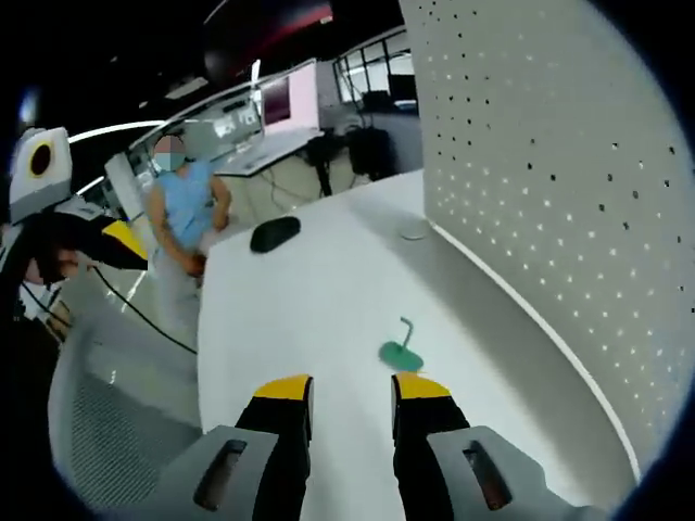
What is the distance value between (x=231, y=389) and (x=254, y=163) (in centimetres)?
52.3

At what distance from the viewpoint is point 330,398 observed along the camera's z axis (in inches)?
7.41

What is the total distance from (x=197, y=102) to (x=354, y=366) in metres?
6.815

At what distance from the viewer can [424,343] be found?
0.702 feet

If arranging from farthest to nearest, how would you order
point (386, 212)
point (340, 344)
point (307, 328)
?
point (386, 212) > point (307, 328) > point (340, 344)

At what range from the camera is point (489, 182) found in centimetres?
20.3

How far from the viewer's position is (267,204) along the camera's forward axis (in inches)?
41.04

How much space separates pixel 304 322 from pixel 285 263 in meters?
0.124

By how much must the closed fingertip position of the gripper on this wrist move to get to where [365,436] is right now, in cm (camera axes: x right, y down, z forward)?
(0.0, 8.7, 2.9)

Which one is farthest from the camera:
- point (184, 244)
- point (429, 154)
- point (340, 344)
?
point (184, 244)

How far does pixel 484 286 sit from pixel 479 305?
0.105 feet

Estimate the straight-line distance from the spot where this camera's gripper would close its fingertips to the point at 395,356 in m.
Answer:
0.091

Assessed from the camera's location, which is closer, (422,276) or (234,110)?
(422,276)

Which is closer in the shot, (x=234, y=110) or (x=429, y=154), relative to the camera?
(x=429, y=154)

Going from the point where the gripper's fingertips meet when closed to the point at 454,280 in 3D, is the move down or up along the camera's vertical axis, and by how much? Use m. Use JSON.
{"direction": "up", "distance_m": 0.041}

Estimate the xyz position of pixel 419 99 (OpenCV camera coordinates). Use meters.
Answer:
(0.088, -0.220, 0.229)

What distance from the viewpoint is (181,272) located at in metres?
0.896

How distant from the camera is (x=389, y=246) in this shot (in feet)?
1.091

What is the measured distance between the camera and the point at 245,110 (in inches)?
172.00

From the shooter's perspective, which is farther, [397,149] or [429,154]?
[397,149]

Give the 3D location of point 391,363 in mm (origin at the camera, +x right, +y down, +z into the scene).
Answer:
(38, 90, 204)

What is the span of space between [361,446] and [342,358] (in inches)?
3.59

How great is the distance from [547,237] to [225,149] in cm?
636.1

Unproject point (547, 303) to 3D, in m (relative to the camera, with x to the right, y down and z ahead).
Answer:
(0.206, 0.036, 0.175)

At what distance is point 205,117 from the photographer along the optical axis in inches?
158.70

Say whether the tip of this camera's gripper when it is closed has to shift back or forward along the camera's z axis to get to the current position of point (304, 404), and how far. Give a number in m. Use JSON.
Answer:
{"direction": "back", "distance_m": 0.051}

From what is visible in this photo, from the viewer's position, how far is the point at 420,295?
10.17 inches
